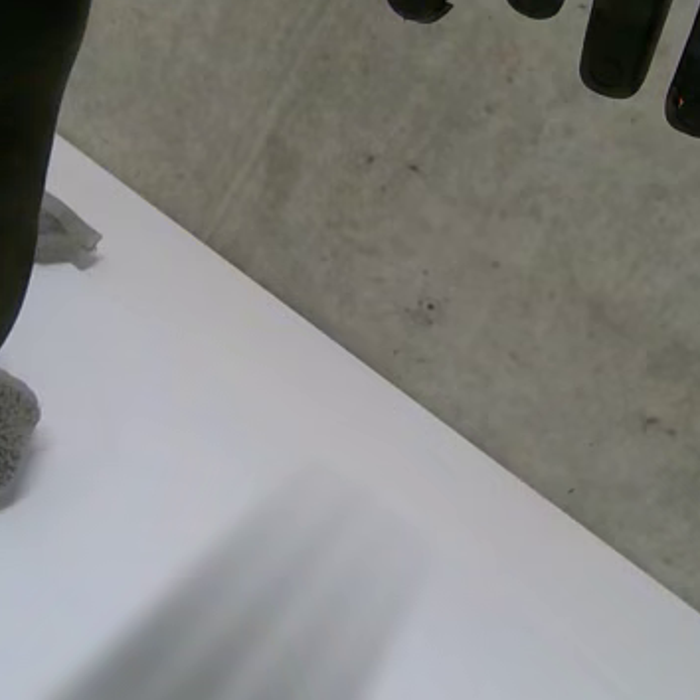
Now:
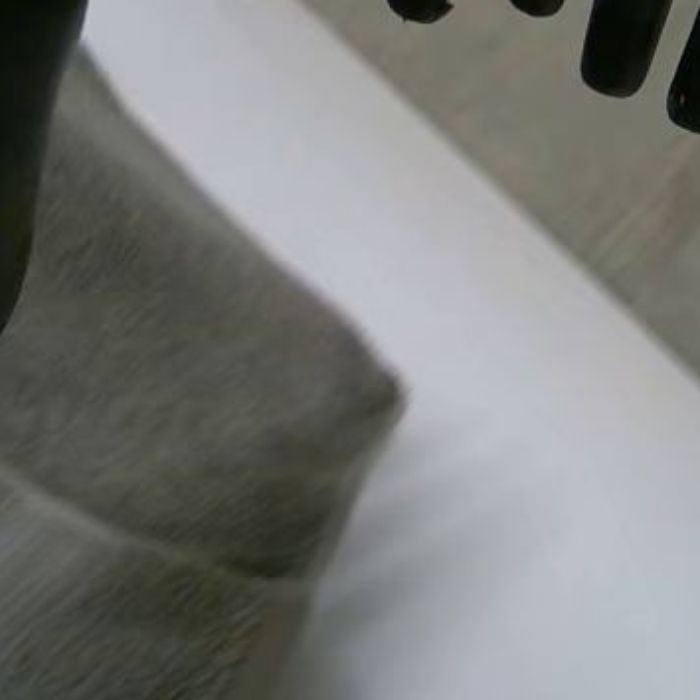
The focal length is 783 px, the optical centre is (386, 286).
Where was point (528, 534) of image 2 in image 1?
[113, 485]
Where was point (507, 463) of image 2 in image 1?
[94, 424]
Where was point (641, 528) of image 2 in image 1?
[241, 461]
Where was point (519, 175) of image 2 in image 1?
[127, 155]
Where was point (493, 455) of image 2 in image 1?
[78, 419]
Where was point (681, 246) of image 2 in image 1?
[282, 205]
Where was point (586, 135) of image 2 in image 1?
[183, 110]
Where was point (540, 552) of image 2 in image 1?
[126, 499]
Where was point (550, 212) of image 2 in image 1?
[162, 188]
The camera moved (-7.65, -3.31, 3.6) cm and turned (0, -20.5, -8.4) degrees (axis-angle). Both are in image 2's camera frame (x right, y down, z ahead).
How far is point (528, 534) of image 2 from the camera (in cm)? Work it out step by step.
In image 1: (113, 485)
Lens distortion: small
Corrected for the turn = (113, 485) rotated by (0, 20.5, 8.4) degrees = (378, 453)
Shift in x = 378 - 528 = -150 px
Pixels from centre = 378 - 386 = -8 px
Depth = (focal length * move right - pixels from centre * move ahead) / shift = (783 * (-7.65) - (-8) * 3.6) / (-150) = (-5989.95 - (-28.8)) / (-150) = -5961.15 / (-150) = 39.7 cm
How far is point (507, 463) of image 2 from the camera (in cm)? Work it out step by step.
In image 1: (94, 424)
Lens distortion: small
Corrected for the turn = (94, 424) rotated by (0, 20.5, 8.4) degrees = (370, 393)
Shift in x = 370 - 507 = -137 px
Pixels from centre = 370 - 386 = -16 px
Depth = (focal length * move right - pixels from centre * move ahead) / shift = (783 * (-7.65) - (-16) * 3.6) / (-137) = (-5989.95 - (-57.6)) / (-137) = -5932.35 / (-137) = 43.3 cm
